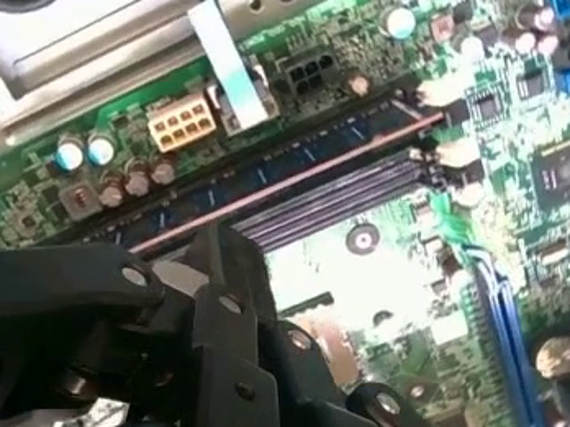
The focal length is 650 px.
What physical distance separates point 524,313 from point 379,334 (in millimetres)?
57

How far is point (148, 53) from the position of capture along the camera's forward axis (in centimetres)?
20.5

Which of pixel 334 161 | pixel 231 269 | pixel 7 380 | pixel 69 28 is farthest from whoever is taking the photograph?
pixel 69 28

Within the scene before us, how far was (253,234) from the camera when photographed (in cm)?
21.9

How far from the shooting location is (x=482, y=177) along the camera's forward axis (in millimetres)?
212

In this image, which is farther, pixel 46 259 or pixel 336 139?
pixel 336 139

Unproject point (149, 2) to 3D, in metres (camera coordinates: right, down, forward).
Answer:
(-0.042, -0.065, 0.204)

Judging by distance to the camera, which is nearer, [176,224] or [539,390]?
[176,224]

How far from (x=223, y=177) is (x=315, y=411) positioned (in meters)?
0.111

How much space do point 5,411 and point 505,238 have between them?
7.72 inches

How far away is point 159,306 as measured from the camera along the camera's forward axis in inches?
4.35

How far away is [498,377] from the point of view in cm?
27.0

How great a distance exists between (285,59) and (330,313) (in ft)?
0.307

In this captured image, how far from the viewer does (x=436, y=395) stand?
0.268 metres

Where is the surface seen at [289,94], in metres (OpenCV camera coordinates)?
(0.001, -0.037, 0.207)

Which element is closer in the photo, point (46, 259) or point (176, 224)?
point (46, 259)

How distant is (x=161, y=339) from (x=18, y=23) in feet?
0.451

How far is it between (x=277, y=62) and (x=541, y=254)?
122 millimetres

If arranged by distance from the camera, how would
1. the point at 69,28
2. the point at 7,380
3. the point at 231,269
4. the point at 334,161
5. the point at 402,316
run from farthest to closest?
the point at 402,316, the point at 69,28, the point at 334,161, the point at 231,269, the point at 7,380

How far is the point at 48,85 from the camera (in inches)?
7.93

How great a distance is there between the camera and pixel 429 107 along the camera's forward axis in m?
0.191

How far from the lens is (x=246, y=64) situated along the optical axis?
0.626 ft

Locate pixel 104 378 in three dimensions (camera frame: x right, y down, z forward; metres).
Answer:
(-0.030, 0.027, 0.103)
